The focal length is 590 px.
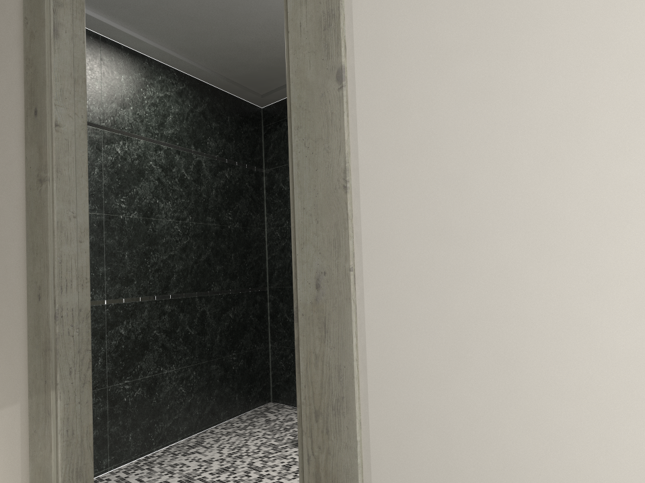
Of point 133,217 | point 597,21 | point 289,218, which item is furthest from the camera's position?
point 289,218

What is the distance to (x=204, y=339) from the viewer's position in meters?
4.81

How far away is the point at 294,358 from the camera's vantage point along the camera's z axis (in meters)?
5.35

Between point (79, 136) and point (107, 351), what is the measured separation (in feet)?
6.21

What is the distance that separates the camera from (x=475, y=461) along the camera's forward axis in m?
1.40

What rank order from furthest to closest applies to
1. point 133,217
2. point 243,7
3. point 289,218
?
point 289,218, point 133,217, point 243,7

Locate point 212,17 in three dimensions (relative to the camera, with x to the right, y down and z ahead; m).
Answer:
(-0.68, -1.42, 3.84)

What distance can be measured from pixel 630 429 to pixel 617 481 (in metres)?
0.12

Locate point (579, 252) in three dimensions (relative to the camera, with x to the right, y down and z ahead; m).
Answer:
(0.60, 0.03, 1.31)

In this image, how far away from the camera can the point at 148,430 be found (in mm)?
4225

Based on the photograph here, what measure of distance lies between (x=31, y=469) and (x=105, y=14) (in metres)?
2.68

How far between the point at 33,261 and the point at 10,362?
436 mm

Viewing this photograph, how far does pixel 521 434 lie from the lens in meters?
1.36

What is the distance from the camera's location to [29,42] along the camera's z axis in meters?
2.46

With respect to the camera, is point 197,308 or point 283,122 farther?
point 283,122

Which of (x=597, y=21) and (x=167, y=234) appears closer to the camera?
(x=597, y=21)

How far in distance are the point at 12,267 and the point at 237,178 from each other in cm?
295

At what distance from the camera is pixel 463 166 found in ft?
4.73

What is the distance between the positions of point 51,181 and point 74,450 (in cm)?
102

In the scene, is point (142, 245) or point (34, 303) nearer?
point (34, 303)

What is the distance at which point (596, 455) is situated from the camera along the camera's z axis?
50.5 inches

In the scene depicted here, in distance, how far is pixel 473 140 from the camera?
56.3 inches

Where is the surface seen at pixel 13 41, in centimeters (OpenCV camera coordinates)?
(-122, -80, 255)
